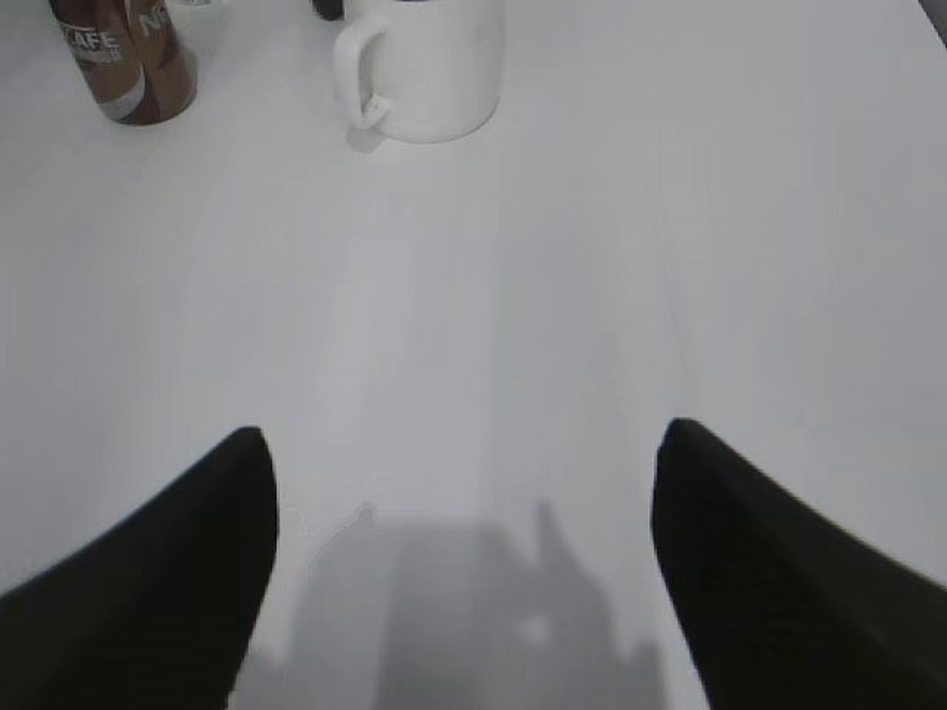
For the gripper to line up with the bottle at (133, 59), what vertical move in the gripper's frame is needed in centimeters? Number only. Positive means up. -> 4.2
Need to align with the cup at (419, 62): what's my horizontal and vertical correction in centimeters? Number only. Count right and up as positive. -> -2.0, 4.2
Give the horizontal offset in the image from the fingertips to the bottle at (133, 59). [centimeters] Number only. Use signs: + is right. -> -17.5
Advance the TCP 20 cm along its approach direction: would it remain short of the bottle at (133, 59)? -> yes
how far do I still have to push forward to be even with the cup at (419, 62)
[centimeters] Number only. -> 30.2
